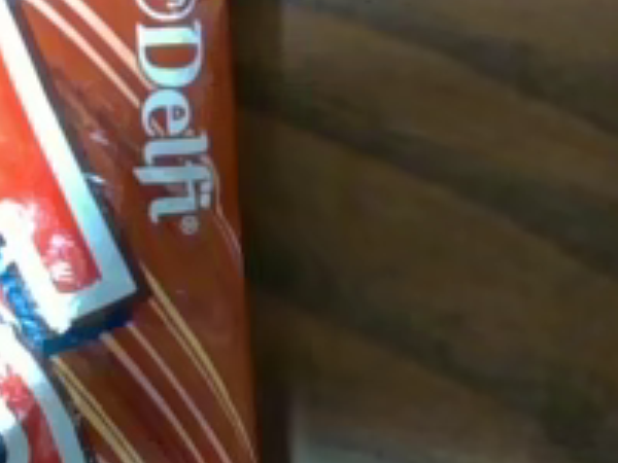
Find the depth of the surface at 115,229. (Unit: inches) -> 3.6
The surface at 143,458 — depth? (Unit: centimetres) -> 9.5
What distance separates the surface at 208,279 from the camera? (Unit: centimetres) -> 9.6
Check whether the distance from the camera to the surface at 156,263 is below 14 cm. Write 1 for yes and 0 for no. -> 1
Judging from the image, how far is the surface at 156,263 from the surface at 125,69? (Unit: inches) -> 0.7
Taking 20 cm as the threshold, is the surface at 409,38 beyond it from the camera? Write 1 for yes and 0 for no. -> 0
